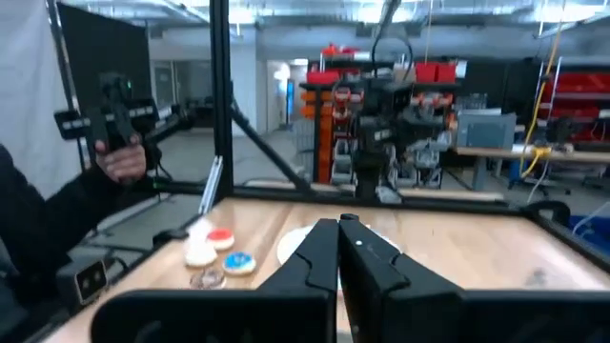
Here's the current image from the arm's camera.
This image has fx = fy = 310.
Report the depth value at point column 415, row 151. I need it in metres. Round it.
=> About 2.17 m from the camera.
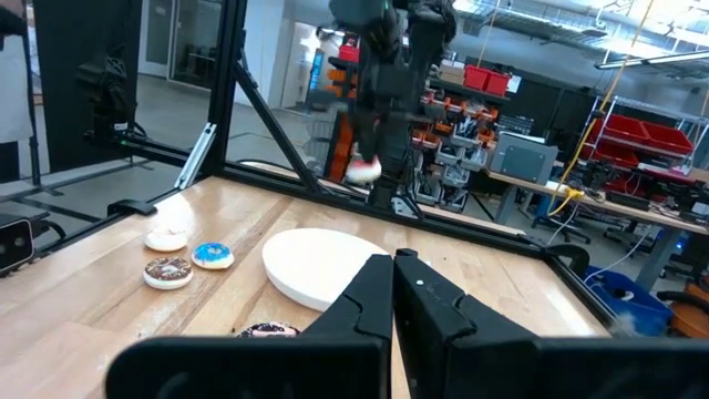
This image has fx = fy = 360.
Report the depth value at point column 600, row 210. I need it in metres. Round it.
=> About 2.22 m from the camera.
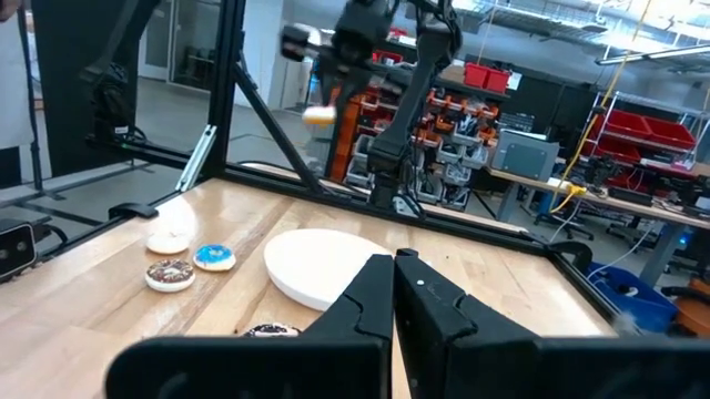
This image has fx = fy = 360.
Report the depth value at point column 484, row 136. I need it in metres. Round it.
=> About 2.16 m from the camera.
